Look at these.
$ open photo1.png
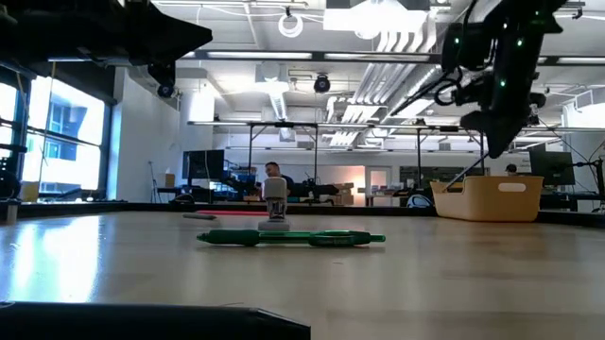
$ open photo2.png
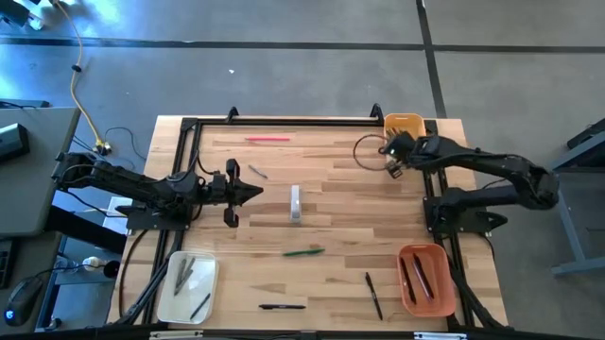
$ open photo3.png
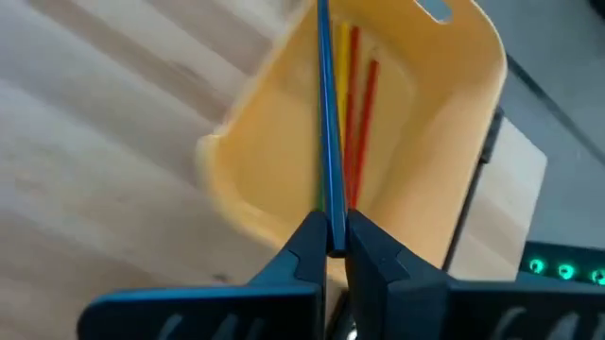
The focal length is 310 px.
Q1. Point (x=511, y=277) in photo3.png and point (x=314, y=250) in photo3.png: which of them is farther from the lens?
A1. point (x=511, y=277) in photo3.png

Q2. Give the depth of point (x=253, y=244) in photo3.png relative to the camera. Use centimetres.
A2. 21.3cm

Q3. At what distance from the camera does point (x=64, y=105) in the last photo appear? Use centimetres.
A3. 17.7cm

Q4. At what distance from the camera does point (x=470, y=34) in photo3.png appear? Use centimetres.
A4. 22.7cm

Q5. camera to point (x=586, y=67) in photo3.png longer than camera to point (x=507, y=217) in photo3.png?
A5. yes

